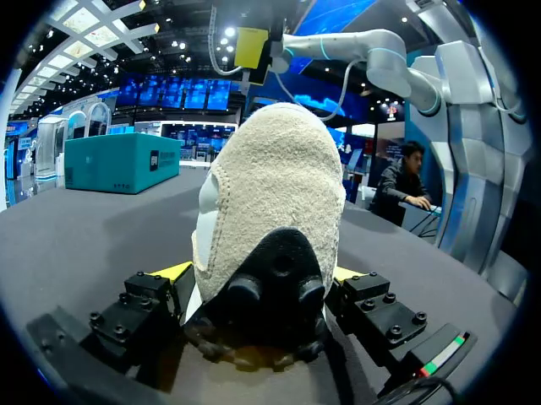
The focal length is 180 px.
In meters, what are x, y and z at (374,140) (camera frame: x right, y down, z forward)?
(3.059, -1.734, 4.152)

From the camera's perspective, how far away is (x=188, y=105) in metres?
4.64

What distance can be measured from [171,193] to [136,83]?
6.87 meters

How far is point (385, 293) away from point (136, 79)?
23.971ft

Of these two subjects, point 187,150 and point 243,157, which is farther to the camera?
point 187,150

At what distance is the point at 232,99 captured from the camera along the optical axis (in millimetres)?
4920

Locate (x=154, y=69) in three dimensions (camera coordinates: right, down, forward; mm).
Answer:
(-3759, -4491, 3895)

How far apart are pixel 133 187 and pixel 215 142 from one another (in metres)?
5.50

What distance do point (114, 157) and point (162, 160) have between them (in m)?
0.19

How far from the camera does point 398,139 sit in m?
3.33

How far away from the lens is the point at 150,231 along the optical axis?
0.19 metres

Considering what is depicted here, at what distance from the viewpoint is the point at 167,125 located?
4.86 metres

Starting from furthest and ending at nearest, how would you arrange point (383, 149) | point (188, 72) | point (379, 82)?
point (188, 72) > point (383, 149) > point (379, 82)

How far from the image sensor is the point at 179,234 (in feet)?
0.67

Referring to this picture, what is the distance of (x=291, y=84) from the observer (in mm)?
2572

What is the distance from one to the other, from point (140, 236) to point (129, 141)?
25.2 cm

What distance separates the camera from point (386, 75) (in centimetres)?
28.7

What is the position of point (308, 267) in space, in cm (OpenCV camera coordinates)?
(1.3, 2.0, 5.0)

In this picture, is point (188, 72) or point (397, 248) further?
point (188, 72)

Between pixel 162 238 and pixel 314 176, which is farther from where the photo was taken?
pixel 162 238

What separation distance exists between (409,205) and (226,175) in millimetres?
1260

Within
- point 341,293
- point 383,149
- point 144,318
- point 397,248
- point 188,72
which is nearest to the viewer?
point 144,318

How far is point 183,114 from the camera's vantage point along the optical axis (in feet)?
15.75
